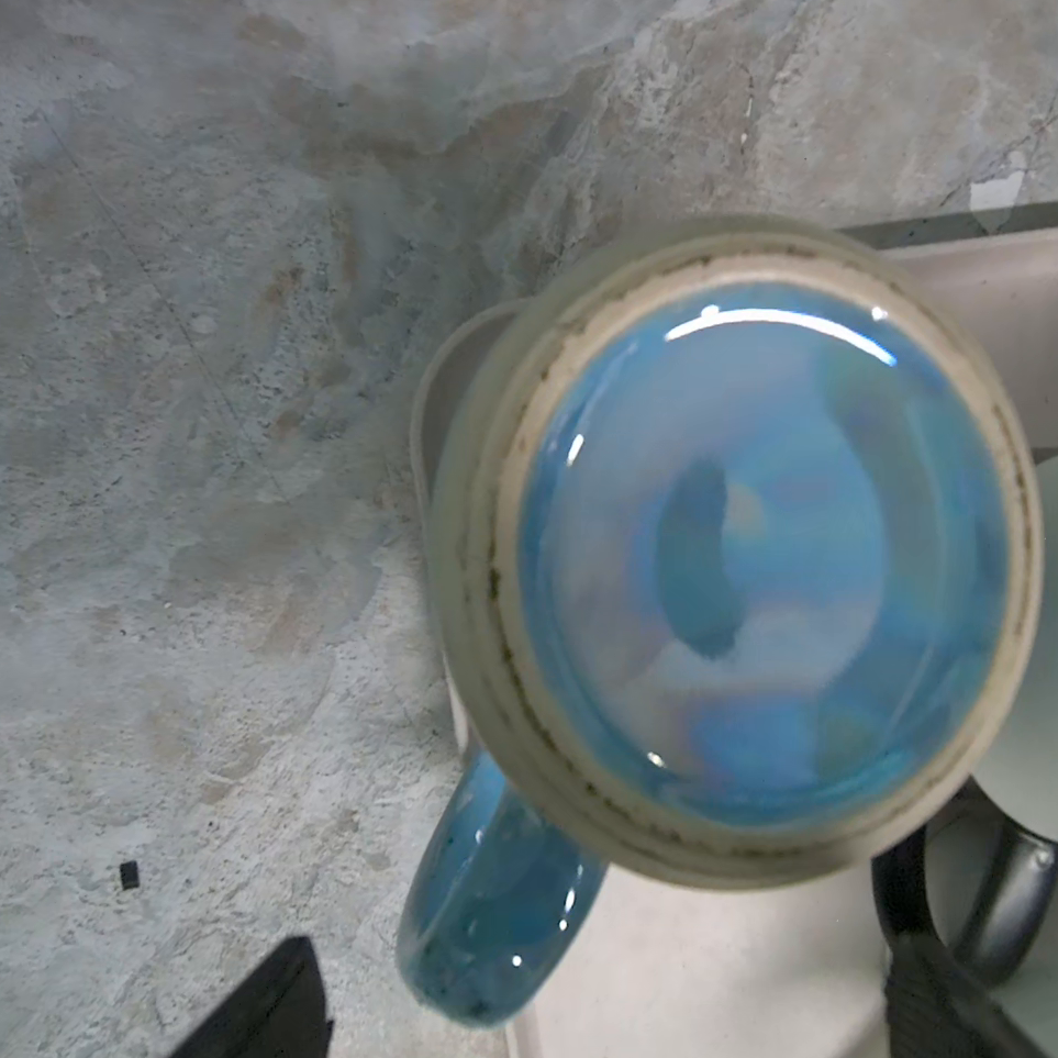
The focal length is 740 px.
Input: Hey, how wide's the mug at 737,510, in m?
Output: About 0.077 metres.
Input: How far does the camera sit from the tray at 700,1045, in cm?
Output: Approximately 20.9 centimetres.
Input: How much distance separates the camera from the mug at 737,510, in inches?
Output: Its depth is about 3.6 inches.
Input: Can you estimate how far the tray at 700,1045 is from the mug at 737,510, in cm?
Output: Roughly 17.8 centimetres.
